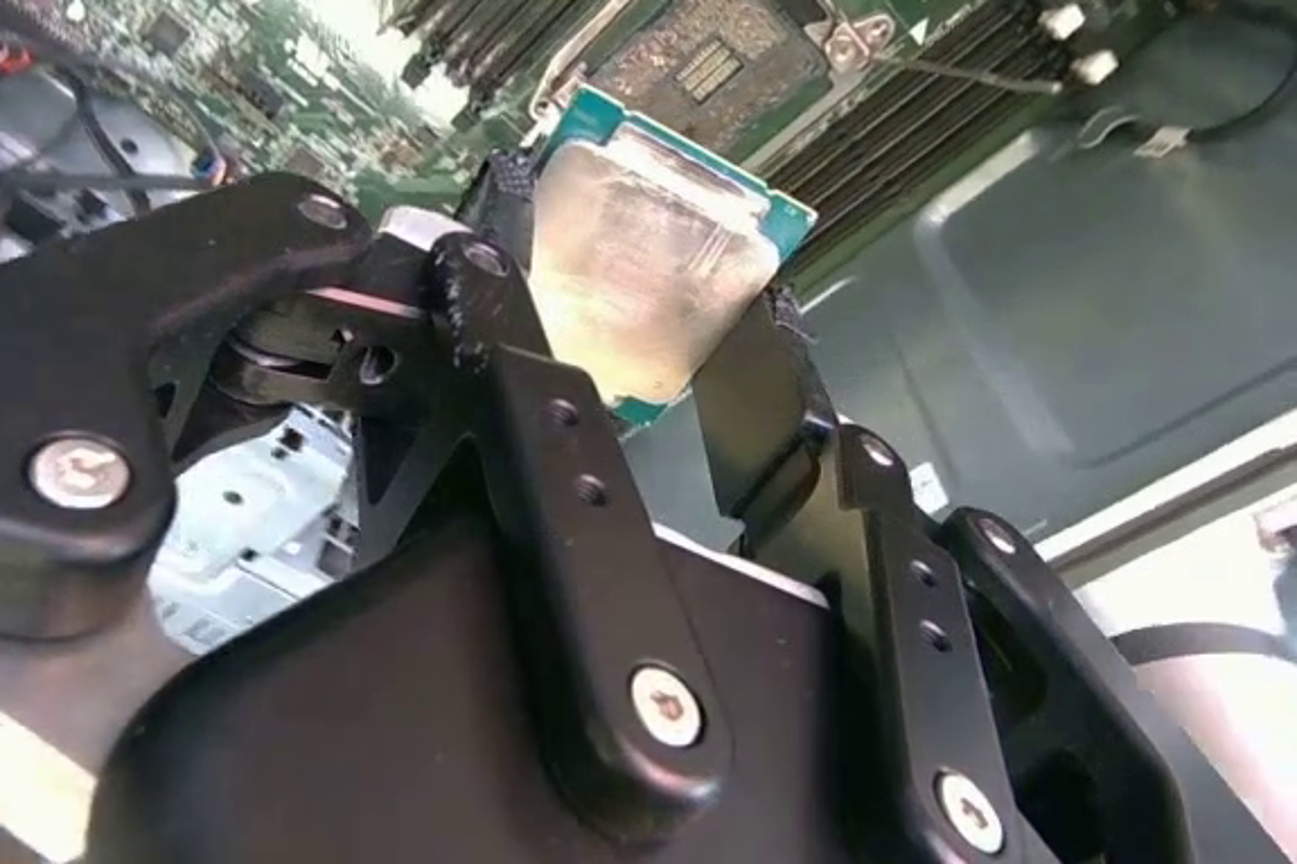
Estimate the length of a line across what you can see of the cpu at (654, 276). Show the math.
Physical span ≈ 4.1 cm
Opposite edges: (530, 196), (731, 326)
Span in pixels = √((731 − 530)² + (326 − 196)²) = 239 px
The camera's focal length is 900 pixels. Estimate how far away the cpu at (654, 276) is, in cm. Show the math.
Depth = focal length × physical span ÷ span in pixels = 900 × 4.1 ÷ 239 = 15.4 cm
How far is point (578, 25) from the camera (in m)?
0.279
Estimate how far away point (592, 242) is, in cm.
14.4
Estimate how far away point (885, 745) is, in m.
0.070
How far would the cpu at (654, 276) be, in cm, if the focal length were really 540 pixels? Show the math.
Depth = focal length × physical span ÷ span in pixels = 540 × 4.1 ÷ 239 = 9.3 cm
